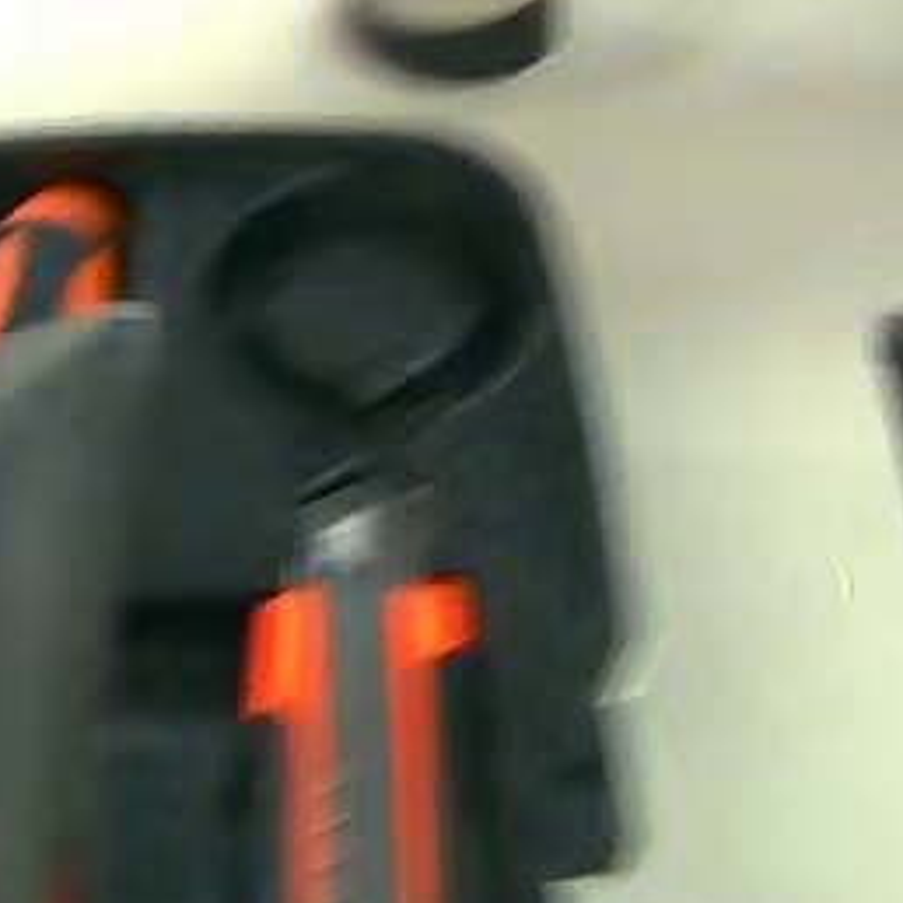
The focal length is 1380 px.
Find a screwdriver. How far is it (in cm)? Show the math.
Location: (355, 645)
Edge pixels: (265, 782), (457, 789)
Span in pixels = √((457 − 265)² + (789 − 782)²) = 192 px
True span ≈ 2.6 cm
Depth = focal length × true span ÷ span in pixels = 1380 × 2.6 ÷ 192 = 18.7 cm
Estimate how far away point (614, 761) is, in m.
0.185
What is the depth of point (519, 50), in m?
0.308
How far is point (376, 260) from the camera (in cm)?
24.6
